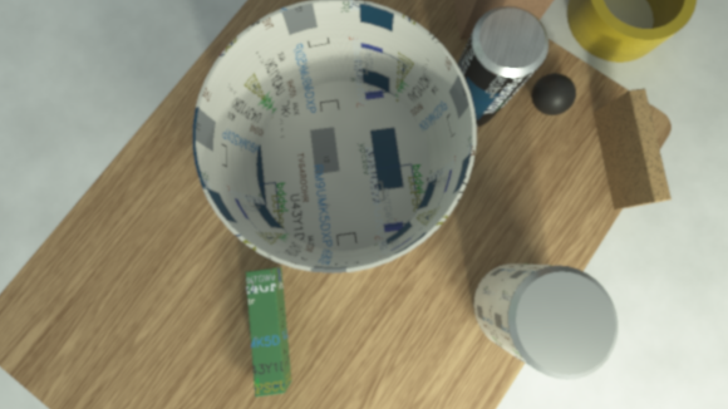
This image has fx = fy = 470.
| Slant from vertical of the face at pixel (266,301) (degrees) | 90° |
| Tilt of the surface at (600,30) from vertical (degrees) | 0° |
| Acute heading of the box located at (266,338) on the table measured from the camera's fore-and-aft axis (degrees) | 4° |
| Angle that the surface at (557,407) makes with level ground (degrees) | 0° |
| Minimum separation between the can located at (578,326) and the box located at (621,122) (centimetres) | 9.3 centimetres |
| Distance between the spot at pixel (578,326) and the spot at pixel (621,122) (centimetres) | 19.2 centimetres |
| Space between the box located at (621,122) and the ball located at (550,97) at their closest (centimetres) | 2.7 centimetres |
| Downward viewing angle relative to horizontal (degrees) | 83° |
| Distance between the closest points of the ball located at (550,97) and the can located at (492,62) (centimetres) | 2.7 centimetres |
